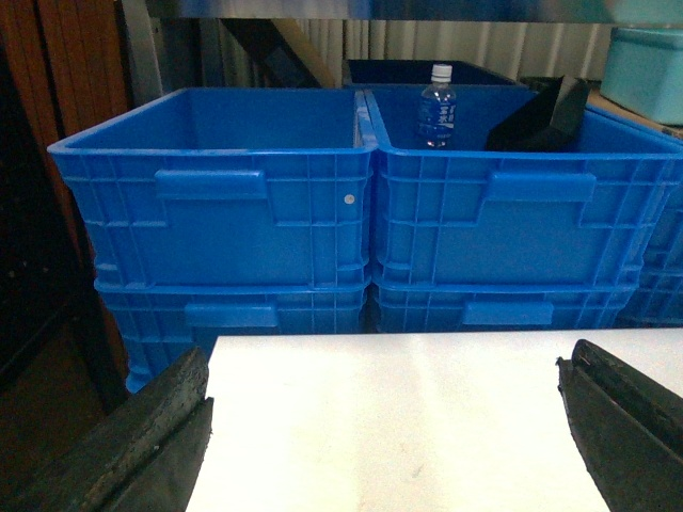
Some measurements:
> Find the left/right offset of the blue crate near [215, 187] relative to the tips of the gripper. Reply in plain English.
Estimate: 13.3cm to the left.
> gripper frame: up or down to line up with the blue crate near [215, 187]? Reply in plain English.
It's down.
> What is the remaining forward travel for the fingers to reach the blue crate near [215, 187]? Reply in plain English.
About 30.8cm.
